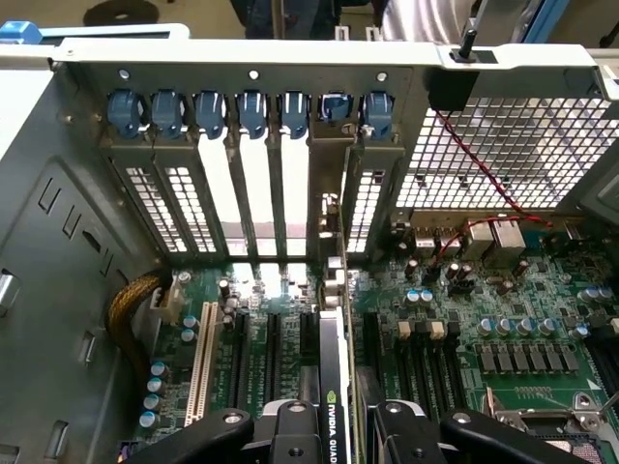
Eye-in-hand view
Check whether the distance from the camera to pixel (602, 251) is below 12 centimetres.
no
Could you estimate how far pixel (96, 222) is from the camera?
18.5 centimetres
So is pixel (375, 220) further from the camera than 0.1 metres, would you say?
yes
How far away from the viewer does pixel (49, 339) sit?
15.2 centimetres
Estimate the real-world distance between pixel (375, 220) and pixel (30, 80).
18.3 centimetres
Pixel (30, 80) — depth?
14.9 centimetres
